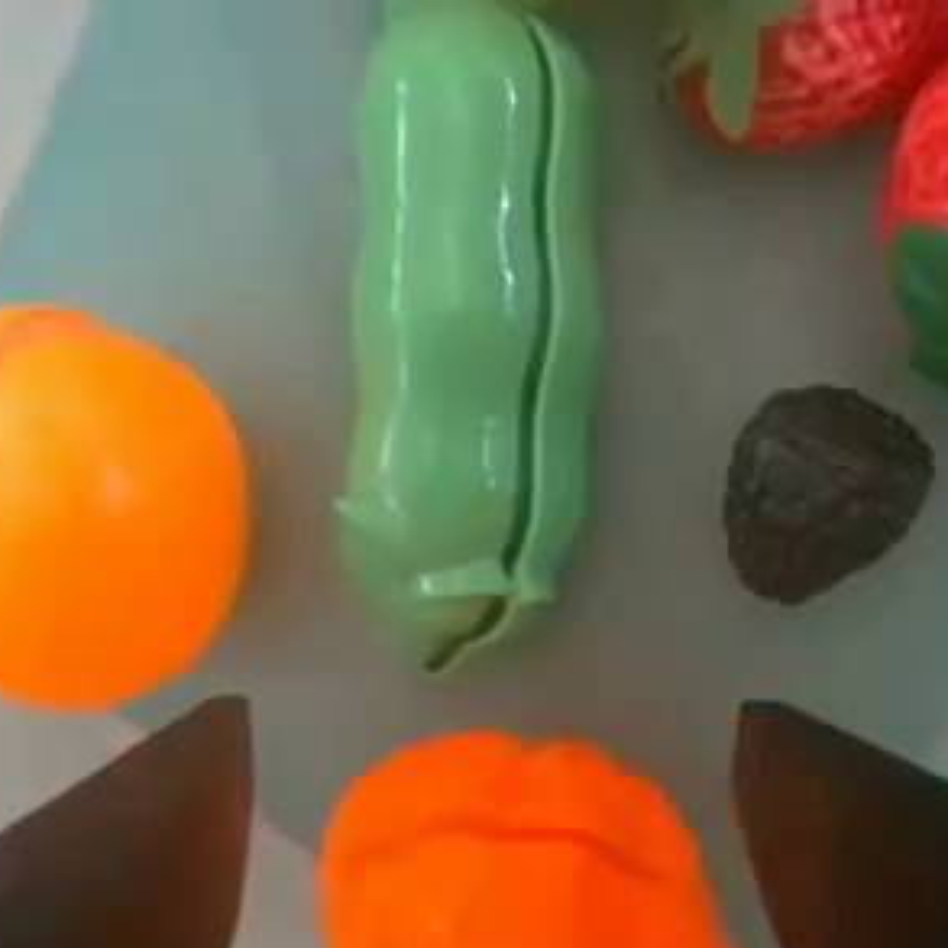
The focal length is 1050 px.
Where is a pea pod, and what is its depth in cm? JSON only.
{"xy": [467, 325], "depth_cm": 12.8}
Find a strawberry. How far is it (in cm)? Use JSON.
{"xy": [804, 66], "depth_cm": 11.8}
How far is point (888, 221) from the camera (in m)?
0.11
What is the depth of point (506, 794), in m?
0.12
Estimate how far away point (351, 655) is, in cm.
16.6
